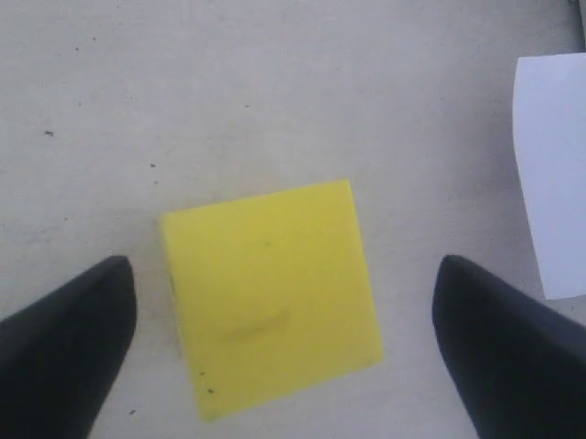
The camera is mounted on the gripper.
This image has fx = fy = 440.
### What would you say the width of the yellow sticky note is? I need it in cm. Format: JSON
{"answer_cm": 5.9}

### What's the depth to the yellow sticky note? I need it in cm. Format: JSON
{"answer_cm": 13.0}

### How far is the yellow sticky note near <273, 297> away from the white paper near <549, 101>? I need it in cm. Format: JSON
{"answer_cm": 16.1}

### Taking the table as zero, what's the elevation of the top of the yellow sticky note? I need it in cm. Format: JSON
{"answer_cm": 6.2}

